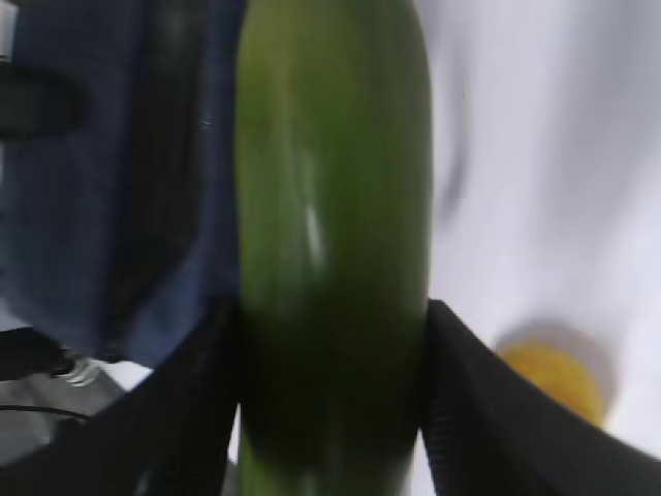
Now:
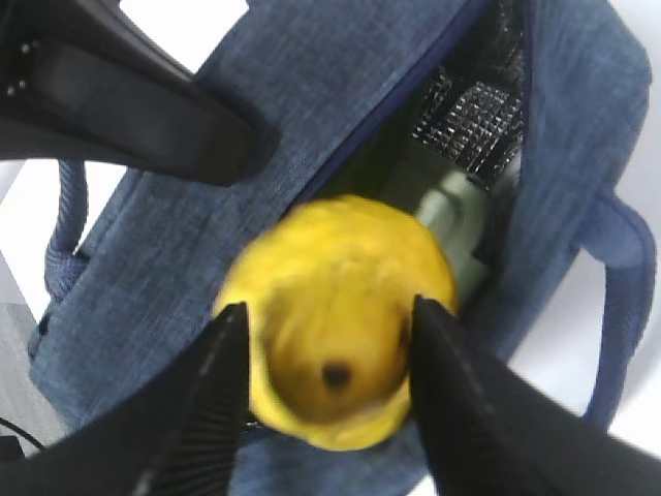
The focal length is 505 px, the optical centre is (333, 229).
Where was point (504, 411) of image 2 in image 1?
on the gripper
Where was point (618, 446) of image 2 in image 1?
on the gripper
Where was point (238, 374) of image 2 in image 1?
on the gripper
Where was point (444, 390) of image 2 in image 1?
on the gripper
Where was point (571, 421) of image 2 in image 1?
on the gripper
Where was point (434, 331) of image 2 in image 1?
on the gripper
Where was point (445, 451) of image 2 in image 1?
on the gripper
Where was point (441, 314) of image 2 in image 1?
on the gripper
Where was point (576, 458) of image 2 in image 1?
on the gripper
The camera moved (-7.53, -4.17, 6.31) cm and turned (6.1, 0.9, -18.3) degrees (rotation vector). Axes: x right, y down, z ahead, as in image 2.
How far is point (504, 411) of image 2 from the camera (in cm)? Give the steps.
In image 1: it moves with the camera, so can't triangulate
Depth by eye ≈ 7.4 cm
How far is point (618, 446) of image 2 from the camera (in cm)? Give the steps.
In image 1: it moves with the camera, so can't triangulate
Depth by eye ≈ 6.6 cm
